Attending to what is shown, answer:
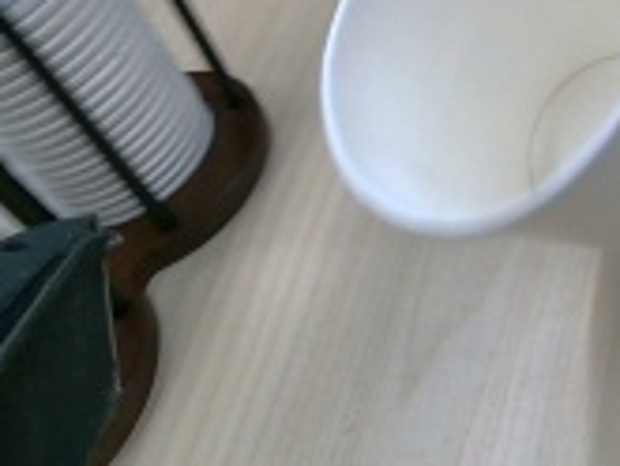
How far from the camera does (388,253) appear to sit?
0.275 metres

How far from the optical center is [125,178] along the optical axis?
0.944ft

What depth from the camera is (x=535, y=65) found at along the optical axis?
0.199m

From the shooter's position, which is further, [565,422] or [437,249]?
[437,249]

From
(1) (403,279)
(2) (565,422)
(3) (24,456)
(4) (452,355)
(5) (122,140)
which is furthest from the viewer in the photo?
(5) (122,140)

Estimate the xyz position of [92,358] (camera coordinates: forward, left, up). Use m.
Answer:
(0.093, 0.024, -0.014)

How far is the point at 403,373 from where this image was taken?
0.244 meters

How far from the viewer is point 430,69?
194 millimetres

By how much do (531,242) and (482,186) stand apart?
73mm

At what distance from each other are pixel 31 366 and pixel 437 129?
0.131 meters

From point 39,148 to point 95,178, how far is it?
0.073 ft

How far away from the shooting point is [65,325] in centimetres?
8.6

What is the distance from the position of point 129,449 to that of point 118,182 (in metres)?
0.096

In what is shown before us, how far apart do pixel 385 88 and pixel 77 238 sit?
0.364 ft

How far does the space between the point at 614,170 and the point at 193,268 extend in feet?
0.624

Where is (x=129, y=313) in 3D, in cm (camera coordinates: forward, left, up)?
(29.1, 6.2, -2.8)

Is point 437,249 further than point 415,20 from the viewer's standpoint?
Yes

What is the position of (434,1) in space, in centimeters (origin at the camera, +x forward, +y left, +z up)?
(19.3, -3.0, 5.6)

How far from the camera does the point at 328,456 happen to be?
237 millimetres

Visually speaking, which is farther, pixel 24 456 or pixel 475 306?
pixel 475 306

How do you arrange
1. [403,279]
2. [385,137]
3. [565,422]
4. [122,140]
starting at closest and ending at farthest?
[385,137], [565,422], [403,279], [122,140]

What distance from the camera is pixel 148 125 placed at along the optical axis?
301 mm

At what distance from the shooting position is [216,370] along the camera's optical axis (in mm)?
274
